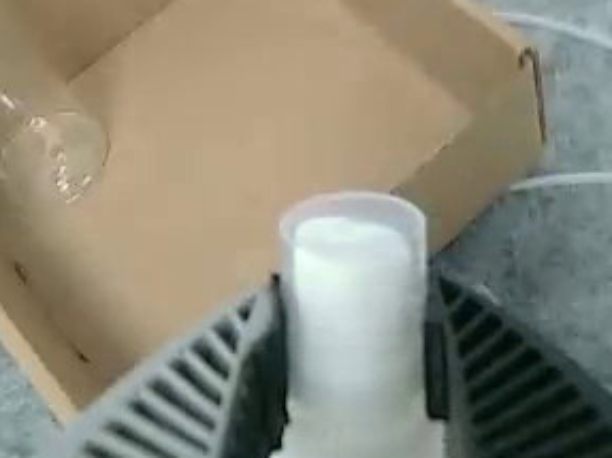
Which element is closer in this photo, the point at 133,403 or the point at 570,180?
the point at 133,403

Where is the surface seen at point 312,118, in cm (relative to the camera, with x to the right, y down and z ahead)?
(0.2, -4.0, 35.1)

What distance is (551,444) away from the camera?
9.5 cm

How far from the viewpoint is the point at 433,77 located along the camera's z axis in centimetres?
34.5

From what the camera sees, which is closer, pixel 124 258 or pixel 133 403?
pixel 133 403

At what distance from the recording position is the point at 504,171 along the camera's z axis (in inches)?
11.82

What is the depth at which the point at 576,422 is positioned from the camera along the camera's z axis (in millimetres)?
98

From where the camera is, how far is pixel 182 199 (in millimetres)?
350

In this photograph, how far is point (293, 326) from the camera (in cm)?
12.7

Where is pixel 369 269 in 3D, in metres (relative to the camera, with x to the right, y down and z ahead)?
(0.008, 0.005, 0.118)

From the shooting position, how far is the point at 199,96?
0.363m

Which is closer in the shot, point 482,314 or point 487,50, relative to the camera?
point 482,314

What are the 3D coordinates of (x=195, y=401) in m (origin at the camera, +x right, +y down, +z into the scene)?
(-0.012, 0.018, 0.106)

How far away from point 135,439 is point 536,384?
0.140 ft

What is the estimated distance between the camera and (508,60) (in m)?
0.292

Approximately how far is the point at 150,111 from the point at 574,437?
0.951 feet

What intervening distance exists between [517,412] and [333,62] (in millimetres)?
270

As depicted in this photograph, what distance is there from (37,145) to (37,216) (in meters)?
0.033

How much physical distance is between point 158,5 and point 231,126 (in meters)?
0.062

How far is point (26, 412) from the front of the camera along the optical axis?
34.2 centimetres

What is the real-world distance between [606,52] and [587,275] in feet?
0.267
